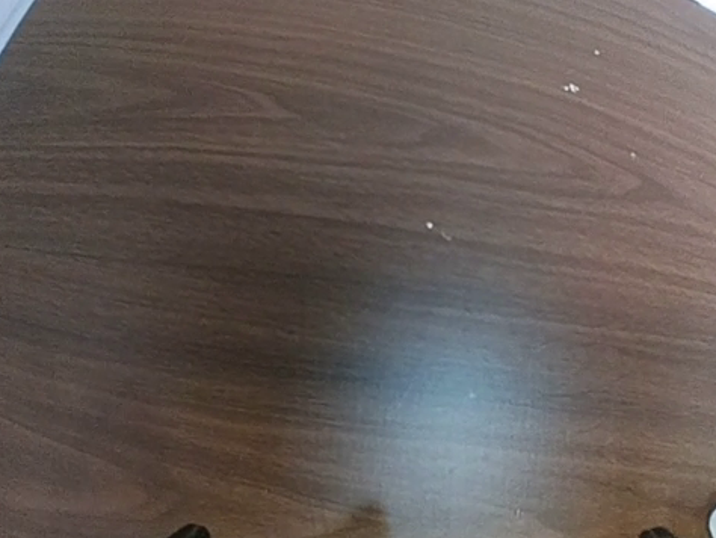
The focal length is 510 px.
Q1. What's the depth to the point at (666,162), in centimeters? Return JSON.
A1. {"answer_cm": 27.6}

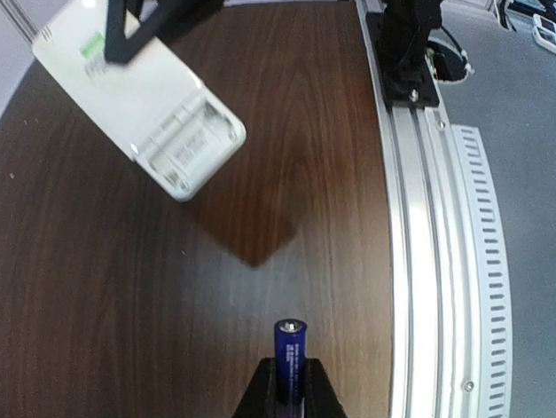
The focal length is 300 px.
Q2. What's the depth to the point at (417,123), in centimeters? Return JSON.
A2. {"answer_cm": 30.6}

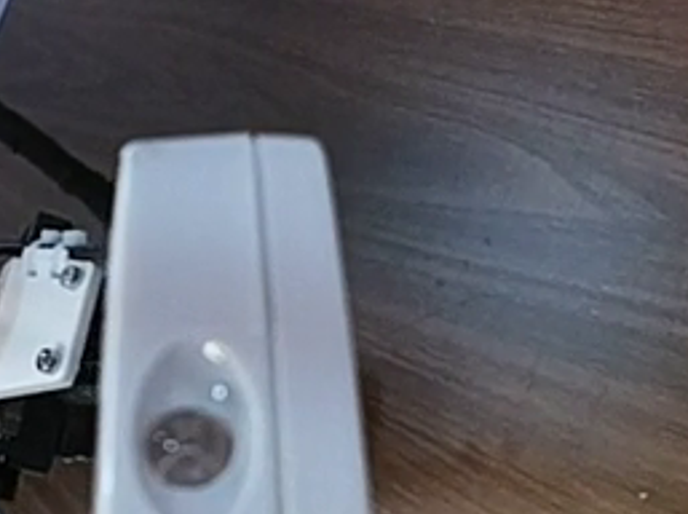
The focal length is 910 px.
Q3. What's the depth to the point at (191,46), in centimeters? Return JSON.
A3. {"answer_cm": 49.3}

